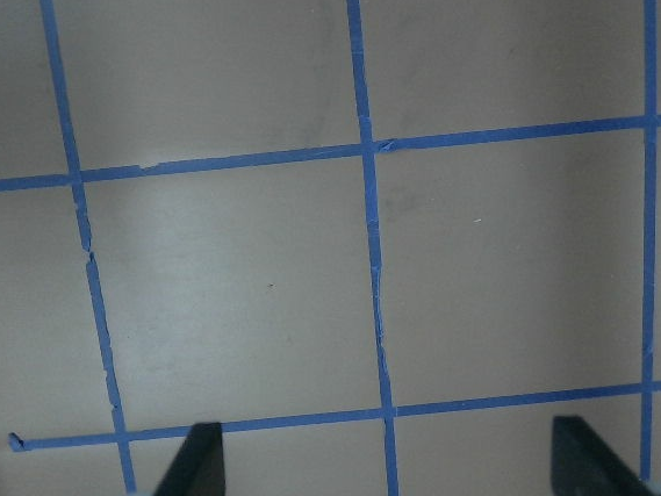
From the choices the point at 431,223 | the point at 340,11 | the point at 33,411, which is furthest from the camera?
the point at 33,411

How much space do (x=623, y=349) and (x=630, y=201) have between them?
0.133 meters

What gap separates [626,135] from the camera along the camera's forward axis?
1.460ft

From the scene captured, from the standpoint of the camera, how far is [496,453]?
501 mm

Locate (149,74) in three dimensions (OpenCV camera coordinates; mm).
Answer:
(-147, -141, 440)

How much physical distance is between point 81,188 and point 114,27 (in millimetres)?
134

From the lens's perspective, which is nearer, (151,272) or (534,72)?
(534,72)

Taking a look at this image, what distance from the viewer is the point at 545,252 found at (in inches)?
18.29

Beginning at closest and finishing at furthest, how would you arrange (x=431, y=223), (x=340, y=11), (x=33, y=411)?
(x=340, y=11)
(x=431, y=223)
(x=33, y=411)

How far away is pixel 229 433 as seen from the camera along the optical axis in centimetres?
49.9

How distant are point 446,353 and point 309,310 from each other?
0.129 metres

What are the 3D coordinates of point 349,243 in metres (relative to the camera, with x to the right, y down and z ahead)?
(0.016, -0.004, 0.465)

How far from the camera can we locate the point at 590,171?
451 millimetres

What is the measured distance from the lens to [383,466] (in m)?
0.504

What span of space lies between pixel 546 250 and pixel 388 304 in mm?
145

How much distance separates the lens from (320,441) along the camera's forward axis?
19.69 inches

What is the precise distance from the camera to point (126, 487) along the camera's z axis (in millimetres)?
507

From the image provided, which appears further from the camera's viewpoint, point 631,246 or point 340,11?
point 631,246

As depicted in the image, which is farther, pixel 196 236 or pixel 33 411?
pixel 33 411

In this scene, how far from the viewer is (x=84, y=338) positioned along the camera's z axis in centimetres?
48.1

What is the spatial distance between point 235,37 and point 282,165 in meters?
0.109

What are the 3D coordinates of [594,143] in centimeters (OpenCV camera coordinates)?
(22.2, -8.8, 44.7)

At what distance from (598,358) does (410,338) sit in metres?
0.172
